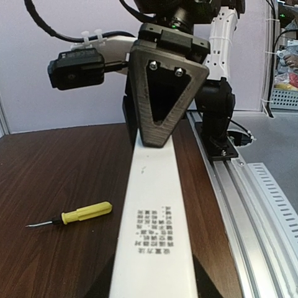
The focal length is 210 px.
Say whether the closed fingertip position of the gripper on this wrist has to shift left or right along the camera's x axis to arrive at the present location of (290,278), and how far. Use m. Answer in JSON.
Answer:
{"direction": "right", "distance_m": 0.171}

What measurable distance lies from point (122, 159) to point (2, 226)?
0.287 m

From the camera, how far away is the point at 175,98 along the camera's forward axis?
0.530 ft

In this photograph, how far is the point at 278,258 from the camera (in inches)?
8.29

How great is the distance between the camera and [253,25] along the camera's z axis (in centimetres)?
53.5

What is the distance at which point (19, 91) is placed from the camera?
67.6 centimetres

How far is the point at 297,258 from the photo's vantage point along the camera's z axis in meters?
0.201

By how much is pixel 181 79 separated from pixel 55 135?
0.577 m

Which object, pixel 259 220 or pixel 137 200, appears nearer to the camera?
pixel 137 200

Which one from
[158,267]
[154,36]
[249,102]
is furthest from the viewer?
[249,102]

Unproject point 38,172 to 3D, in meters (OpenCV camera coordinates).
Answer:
(-0.258, 0.053, 0.442)

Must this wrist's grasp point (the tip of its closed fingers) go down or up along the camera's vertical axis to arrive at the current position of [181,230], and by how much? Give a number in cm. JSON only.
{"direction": "up", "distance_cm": 2.3}

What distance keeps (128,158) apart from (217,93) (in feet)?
0.781

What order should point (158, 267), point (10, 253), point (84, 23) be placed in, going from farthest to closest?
point (84, 23) > point (10, 253) > point (158, 267)

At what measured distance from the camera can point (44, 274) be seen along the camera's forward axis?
0.720 feet

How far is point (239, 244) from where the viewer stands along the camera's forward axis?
24.4 cm

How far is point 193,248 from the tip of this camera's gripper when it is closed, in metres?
0.185

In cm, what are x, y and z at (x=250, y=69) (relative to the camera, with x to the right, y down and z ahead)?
(34.0, -26.7, 61.0)

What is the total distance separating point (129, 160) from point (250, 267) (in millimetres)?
323

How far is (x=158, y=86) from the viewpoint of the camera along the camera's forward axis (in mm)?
163

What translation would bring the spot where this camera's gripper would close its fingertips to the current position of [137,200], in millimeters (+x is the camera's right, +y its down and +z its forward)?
(-8, -31, 7)

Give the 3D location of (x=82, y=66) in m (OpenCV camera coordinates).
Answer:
(-0.060, -0.074, 0.172)

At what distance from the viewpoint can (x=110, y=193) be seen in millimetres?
365

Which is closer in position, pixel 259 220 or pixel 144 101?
pixel 144 101

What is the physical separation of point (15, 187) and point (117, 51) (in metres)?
0.383

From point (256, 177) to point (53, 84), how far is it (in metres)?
0.369

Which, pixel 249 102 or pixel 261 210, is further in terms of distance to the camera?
pixel 249 102
